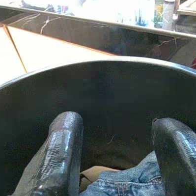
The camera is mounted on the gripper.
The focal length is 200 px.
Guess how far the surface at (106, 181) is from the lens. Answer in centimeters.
24.8
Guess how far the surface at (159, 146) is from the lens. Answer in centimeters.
8.9
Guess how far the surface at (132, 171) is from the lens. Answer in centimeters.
24.6
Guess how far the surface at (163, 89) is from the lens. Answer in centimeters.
21.8
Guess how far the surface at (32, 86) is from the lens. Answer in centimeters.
22.4
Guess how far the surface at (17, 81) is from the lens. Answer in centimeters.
21.4
